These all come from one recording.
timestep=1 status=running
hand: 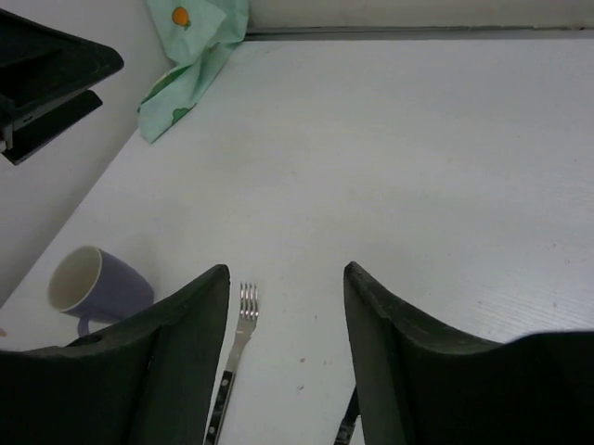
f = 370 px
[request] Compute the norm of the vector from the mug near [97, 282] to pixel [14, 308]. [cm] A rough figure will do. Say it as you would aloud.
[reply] thirty-two centimetres
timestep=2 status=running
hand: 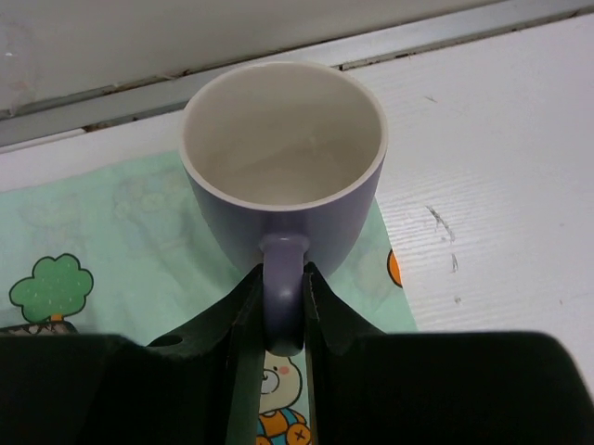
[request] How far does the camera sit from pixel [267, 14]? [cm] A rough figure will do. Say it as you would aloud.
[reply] twenty-five centimetres
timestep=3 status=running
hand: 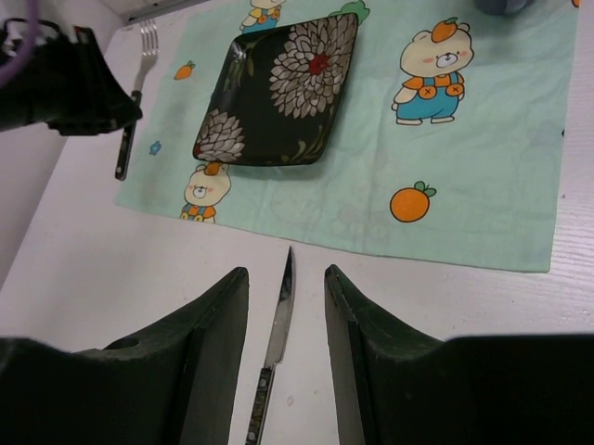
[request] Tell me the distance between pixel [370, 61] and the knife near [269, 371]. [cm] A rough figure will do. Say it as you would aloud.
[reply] thirty-four centimetres
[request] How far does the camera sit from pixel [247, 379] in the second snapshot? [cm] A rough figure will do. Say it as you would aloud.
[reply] eight centimetres
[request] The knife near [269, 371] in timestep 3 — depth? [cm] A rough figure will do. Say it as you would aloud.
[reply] thirty-four centimetres
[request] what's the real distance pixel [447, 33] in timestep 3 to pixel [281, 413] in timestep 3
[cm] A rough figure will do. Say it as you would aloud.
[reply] forty centimetres
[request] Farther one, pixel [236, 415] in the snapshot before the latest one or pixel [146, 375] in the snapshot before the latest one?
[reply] pixel [236, 415] in the snapshot before the latest one
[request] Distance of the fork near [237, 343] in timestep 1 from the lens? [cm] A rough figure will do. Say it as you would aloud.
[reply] forty-two centimetres
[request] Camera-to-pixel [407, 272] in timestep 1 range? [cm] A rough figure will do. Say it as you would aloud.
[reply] thirty-eight centimetres
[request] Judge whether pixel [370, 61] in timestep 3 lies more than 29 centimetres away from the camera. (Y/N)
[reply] Y
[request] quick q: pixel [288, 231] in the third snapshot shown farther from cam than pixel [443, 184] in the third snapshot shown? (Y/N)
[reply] Y
